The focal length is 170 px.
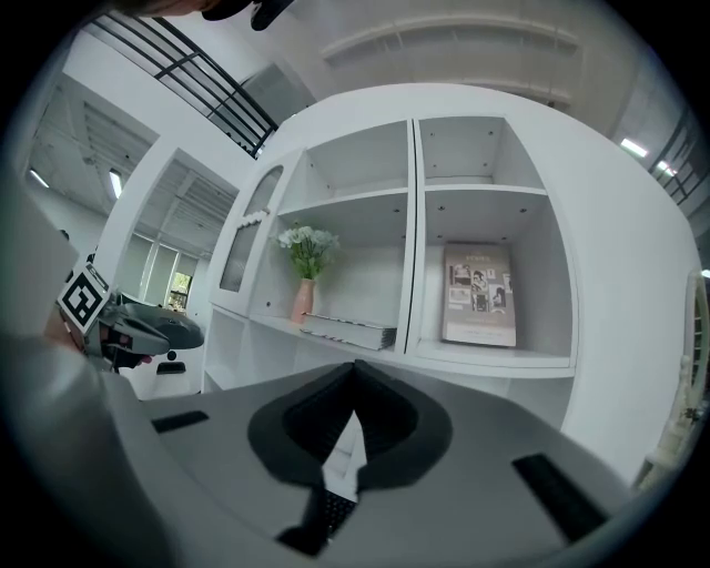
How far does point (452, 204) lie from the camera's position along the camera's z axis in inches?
12.08

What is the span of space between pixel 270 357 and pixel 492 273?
670 mm

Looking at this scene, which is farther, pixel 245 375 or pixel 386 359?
pixel 245 375

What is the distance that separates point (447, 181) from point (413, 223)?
43.4 centimetres

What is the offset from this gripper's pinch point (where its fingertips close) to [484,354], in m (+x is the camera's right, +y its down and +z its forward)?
(0.204, 0.058, 0.100)

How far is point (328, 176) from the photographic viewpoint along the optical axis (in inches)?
25.88

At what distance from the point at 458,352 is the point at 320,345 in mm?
465

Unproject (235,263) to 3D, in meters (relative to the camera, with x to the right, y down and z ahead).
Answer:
(-0.404, -0.061, 0.498)

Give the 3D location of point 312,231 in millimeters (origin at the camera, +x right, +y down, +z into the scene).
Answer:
(-114, -134, 430)

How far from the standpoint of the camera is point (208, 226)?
8.279 feet

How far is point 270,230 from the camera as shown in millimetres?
451

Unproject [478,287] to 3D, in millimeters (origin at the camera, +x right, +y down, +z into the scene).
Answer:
(301, 16, 354)

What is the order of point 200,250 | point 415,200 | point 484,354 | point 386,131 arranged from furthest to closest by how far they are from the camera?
point 200,250 > point 386,131 > point 415,200 > point 484,354

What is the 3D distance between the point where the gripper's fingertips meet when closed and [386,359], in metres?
0.166

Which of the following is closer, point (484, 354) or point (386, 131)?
point (484, 354)

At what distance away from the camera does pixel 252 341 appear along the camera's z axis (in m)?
0.411

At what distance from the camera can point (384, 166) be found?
568mm

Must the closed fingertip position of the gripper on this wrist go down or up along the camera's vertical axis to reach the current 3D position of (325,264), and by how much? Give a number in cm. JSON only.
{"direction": "up", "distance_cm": 10.2}

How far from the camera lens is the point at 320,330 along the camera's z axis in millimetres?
301

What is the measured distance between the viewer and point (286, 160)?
1.797ft

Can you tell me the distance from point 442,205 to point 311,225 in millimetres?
370

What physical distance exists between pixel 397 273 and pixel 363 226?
179 mm

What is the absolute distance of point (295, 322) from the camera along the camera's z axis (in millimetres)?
443

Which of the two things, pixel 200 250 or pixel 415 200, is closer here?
pixel 415 200

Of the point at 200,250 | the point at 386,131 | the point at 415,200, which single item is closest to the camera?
the point at 415,200

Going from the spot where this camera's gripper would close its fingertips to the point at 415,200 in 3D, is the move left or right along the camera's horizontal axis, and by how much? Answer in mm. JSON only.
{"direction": "right", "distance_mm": 124}

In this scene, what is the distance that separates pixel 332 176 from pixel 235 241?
47.6 cm
